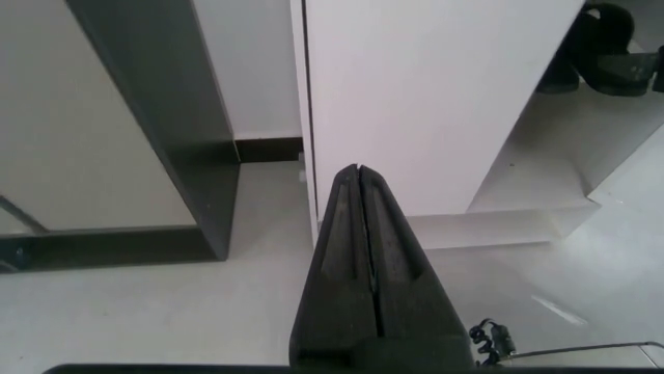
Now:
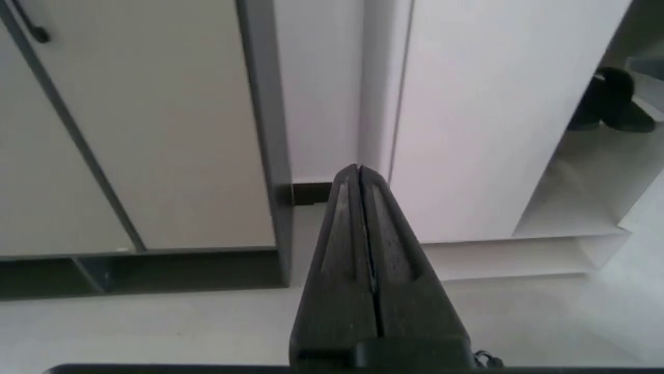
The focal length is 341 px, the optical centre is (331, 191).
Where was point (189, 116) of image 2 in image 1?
[30, 85]
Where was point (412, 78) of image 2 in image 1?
[322, 30]
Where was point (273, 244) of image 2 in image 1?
[194, 223]
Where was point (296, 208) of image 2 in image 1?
[242, 166]
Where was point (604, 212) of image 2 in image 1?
[577, 179]
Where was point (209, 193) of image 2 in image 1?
[96, 174]
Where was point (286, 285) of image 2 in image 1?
[221, 258]
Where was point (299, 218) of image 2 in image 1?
[245, 177]
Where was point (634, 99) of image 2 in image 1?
[631, 46]
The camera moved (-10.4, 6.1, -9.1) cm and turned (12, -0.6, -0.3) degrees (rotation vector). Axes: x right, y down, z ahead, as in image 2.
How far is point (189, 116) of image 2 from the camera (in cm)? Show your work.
Match in image 1: (30, 85)
Lens distortion: small
Without the rotation = (30, 85) rotated by (-12, 0.6, 0.3) degrees = (49, 159)
Parallax in x = 49 - 189 = -140 px
Pixels from centre = 49 - 331 = -282 px
Depth = (focal length × move right - pixels from centre × move ahead) / parallax = (341 × (-10.4) - (-282) × (-9.1)) / (-140) = (-3546.4 - 2566.2) / (-140) = -6112.6 / (-140) = 43.7 cm
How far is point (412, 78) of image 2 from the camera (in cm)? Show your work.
Match in image 1: (322, 30)
Lens distortion: small
Without the rotation = (322, 30) rotated by (-12, 0.6, 0.3) degrees = (327, 111)
Parallax in x = 327 - 412 = -85 px
Pixels from centre = 327 - 331 = -4 px
Depth = (focal length × move right - pixels from centre × move ahead) / parallax = (341 × (-10.4) - (-4) × (-9.1)) / (-85) = (-3546.4 - 36.4) / (-85) = -3582.8 / (-85) = 42.2 cm
